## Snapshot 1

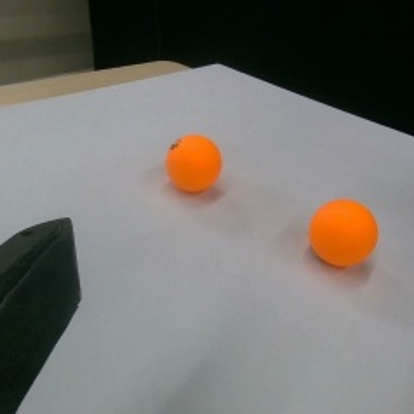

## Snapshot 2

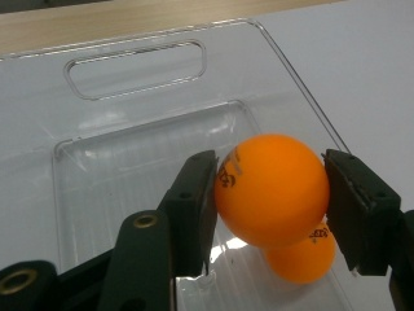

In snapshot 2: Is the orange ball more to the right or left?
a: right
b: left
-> a
